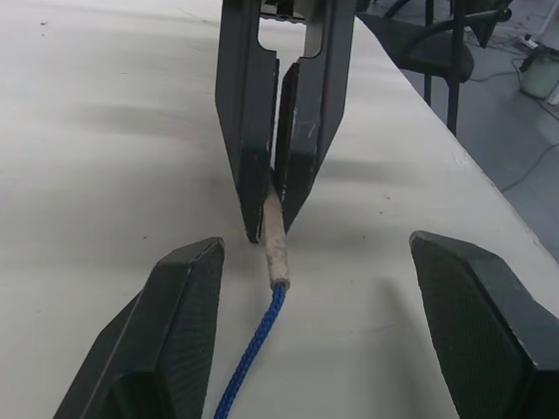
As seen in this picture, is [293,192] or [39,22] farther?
[39,22]

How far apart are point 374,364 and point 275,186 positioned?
0.169 feet

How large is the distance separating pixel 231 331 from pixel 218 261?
0.023m

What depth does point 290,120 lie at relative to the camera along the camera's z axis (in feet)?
0.328

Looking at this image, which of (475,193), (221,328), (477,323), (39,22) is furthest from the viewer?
(39,22)

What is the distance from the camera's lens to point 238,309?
97 mm

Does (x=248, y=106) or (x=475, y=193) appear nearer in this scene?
(x=248, y=106)

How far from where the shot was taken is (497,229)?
0.136m

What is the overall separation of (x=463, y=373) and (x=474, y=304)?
0.046 ft

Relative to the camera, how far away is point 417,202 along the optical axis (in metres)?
0.141

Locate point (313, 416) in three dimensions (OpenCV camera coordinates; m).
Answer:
(0.007, 0.044, 0.083)

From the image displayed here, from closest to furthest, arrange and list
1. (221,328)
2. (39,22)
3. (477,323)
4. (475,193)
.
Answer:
(477,323)
(221,328)
(475,193)
(39,22)

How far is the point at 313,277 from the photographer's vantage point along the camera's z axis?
108mm

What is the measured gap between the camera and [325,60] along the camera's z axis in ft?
0.328

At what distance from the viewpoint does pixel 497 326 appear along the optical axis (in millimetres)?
62

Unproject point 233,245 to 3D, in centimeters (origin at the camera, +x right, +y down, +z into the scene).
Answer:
(-1.3, 1.0, 11.0)

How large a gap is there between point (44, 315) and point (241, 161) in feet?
0.194

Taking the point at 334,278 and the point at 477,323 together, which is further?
the point at 334,278

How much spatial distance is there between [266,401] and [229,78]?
0.248 ft

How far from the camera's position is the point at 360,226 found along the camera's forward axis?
126 mm

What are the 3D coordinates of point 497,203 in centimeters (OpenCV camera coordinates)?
(8.3, -0.3, 14.8)

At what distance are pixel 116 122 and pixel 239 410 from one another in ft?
0.379

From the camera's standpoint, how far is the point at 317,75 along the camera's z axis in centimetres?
10.0
